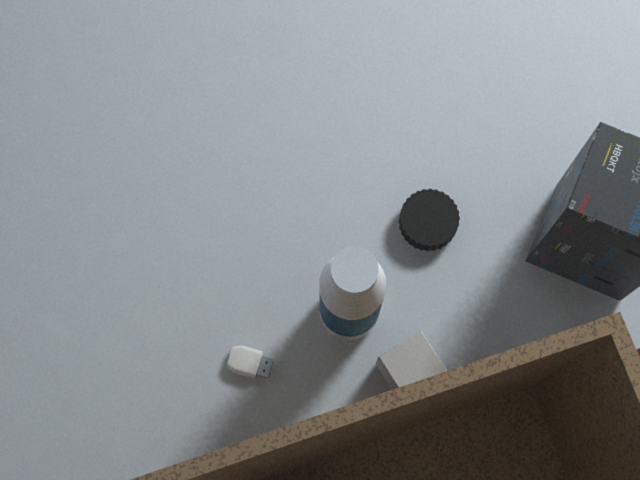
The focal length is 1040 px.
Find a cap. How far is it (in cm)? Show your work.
Location: (429, 219)
Edges: (429, 189), (429, 250)
Apparent size = 250 - 189 = 61 px
True size ~ 4.7 cm
Depth = focal length * true size / apparent size = 1040 * 4.7 / 61 = 80.1 cm
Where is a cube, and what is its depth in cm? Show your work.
Location: (409, 362)
Edges: (386, 379), (433, 350)
Apparent size = sqrt((433 - 386)**2 + (379 - 350)**2) = 55 px
True size ~ 3.9 cm
Depth = focal length * true size / apparent size = 1040 * 3.9 / 55 = 73.7 cm
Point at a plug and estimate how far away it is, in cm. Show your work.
Location: (249, 362)
Edges: (230, 356), (270, 368)
Apparent size = sqrt((270 - 230)**2 + (368 - 356)**2) = 42 px
True size ~ 3.1 cm
Depth = focal length * true size / apparent size = 1040 * 3.1 / 42 = 76.8 cm
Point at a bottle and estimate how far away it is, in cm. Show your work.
Location: (351, 293)
Edges: (319, 293), (384, 293)
Apparent size = 384 - 319 = 65 px
True size ~ 4.3 cm
Depth = focal length * true size / apparent size = 1040 * 4.3 / 65 = 68.8 cm
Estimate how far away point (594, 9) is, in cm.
84.6
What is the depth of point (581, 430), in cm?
66.7
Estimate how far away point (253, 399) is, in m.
0.763
